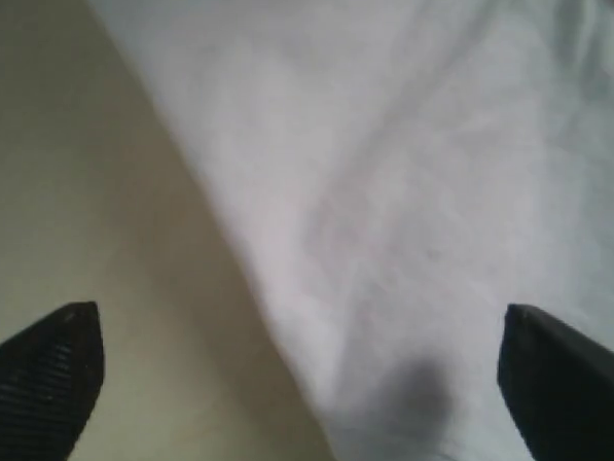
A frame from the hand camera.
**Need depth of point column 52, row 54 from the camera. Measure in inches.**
about 7.7 in

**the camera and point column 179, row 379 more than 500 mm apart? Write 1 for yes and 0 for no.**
0

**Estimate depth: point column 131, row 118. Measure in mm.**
about 188 mm

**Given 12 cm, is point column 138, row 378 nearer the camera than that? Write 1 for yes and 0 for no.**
0

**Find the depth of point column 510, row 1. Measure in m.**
about 0.147 m

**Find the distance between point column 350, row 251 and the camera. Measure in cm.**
about 16.6 cm

